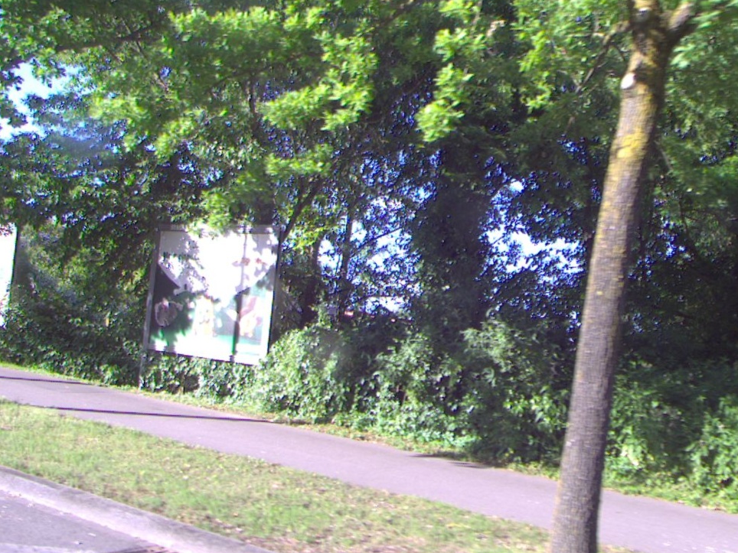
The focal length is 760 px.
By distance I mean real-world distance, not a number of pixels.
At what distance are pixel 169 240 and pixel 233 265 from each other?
2217mm

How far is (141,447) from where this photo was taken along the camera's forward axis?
879 cm

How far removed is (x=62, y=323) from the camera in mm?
20542

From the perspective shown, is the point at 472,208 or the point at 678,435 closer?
the point at 678,435

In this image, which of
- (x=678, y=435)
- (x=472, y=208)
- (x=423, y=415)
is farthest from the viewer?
(x=472, y=208)

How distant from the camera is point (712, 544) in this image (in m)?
6.76

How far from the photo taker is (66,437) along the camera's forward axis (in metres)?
8.98

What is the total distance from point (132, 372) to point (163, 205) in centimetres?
403

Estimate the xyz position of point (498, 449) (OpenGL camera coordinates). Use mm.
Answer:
(1924, -2459, -10920)

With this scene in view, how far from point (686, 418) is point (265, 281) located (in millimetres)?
9189

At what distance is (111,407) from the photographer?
12.5 meters

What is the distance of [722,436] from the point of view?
945 centimetres

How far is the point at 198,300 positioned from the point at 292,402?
4.57m

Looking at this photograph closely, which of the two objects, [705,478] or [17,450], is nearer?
[17,450]

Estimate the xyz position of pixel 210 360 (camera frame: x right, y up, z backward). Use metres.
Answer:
(-3.43, -1.78, -16.63)

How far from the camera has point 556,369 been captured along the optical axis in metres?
11.6

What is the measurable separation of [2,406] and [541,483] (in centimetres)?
760

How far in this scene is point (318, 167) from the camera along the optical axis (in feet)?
26.2

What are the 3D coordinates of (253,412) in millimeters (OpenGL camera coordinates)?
(-2069, -2362, -13537)

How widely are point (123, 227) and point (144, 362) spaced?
305cm

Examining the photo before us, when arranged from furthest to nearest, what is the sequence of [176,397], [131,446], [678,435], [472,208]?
[176,397] → [472,208] → [678,435] → [131,446]

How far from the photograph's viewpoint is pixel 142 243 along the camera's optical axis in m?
17.9

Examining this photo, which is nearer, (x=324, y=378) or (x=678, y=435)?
(x=678, y=435)
